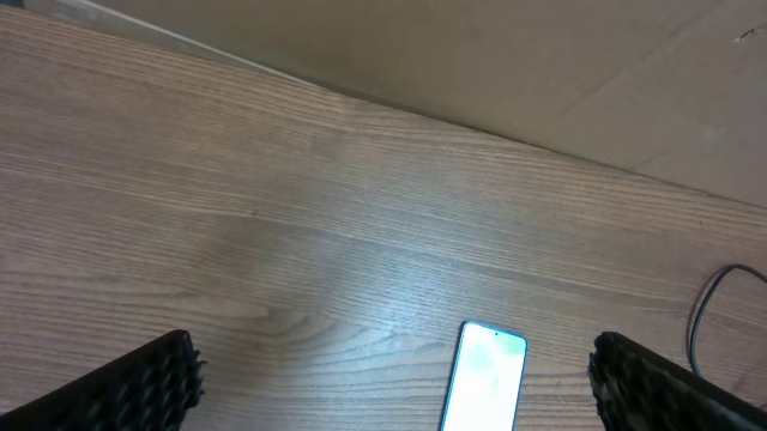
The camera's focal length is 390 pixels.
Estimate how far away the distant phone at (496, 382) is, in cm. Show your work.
Real size: about 7.9 cm
Opposite edges: (450, 374), (521, 387)
Apparent size = sqrt((521 - 450)^2 + (387 - 374)^2) = 72 px
Depth = focal length * real size / apparent size = 390 * 7.9 / 72 = 42.8 cm
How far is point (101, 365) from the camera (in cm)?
35.5
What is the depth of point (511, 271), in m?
0.447
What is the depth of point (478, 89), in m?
0.398
